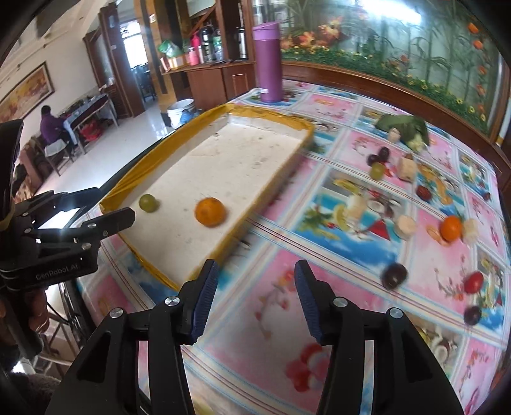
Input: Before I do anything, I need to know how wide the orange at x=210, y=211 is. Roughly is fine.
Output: 34 millimetres
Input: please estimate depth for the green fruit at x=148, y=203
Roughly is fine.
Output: 230 millimetres
